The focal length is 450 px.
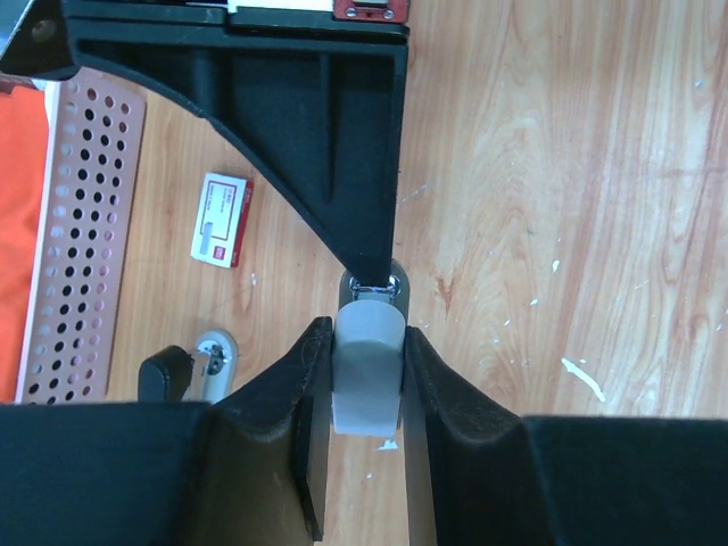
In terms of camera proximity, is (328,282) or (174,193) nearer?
(328,282)

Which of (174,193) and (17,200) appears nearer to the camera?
(17,200)

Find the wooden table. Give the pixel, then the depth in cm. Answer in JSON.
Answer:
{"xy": [569, 171], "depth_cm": 27.2}

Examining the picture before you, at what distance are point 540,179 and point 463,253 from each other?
6.6 cm

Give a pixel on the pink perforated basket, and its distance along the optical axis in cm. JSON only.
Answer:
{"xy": [80, 229], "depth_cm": 33.7}

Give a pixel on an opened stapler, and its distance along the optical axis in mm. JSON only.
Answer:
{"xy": [367, 394], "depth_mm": 128}

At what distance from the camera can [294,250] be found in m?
0.335

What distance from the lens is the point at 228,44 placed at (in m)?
0.124

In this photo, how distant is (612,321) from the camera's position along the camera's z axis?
0.266 metres

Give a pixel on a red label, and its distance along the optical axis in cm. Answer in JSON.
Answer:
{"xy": [222, 218], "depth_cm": 34.0}

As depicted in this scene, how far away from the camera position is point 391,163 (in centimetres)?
14.5

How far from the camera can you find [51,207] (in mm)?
312

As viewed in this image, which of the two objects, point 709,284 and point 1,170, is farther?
point 1,170

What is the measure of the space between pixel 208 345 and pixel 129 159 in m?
0.170

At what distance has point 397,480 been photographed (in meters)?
0.312

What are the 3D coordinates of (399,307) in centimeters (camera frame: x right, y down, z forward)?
(1.1, 1.1, 16.7)

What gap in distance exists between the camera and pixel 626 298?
263mm

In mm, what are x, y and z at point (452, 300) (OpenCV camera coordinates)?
(54, 16, 297)

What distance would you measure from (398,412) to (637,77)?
25.1cm

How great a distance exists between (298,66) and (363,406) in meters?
0.105

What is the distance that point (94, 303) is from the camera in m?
0.366
